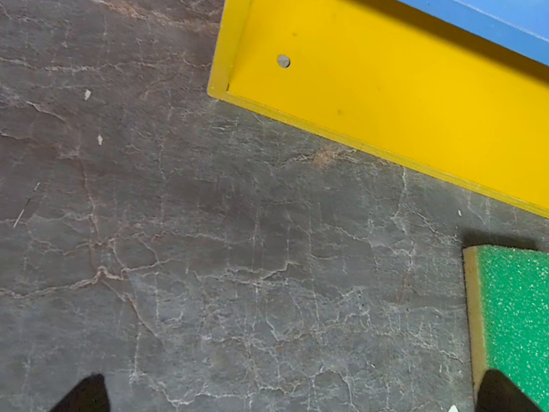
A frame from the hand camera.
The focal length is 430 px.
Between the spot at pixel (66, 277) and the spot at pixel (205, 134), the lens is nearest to the spot at pixel (66, 277).
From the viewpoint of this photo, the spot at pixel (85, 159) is 259 millimetres away.
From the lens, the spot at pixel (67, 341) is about 237 millimetres away.
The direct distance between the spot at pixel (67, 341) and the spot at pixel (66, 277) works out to 30 millimetres.
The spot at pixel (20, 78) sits 260 millimetres from the camera.
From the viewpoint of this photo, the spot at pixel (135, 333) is 246 millimetres away.
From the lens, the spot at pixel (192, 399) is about 245 millimetres away.
